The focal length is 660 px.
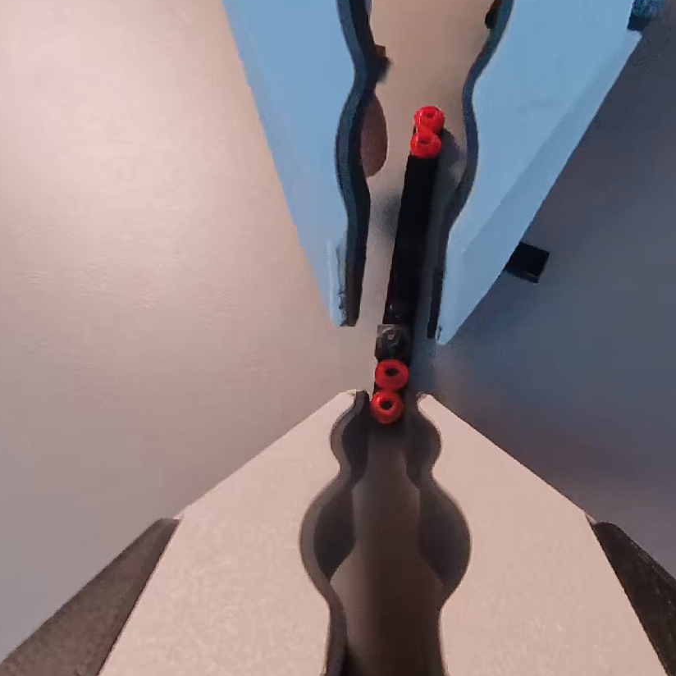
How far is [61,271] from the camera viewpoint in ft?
0.605

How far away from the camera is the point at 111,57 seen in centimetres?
21.6

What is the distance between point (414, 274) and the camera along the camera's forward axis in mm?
168

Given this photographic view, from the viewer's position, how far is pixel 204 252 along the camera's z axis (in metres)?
0.182

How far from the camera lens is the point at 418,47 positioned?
20.5cm

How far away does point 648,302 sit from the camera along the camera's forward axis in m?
0.160

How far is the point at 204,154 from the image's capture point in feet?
0.644

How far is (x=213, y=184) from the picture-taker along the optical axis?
19.1 cm

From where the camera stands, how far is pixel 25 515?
15.4cm
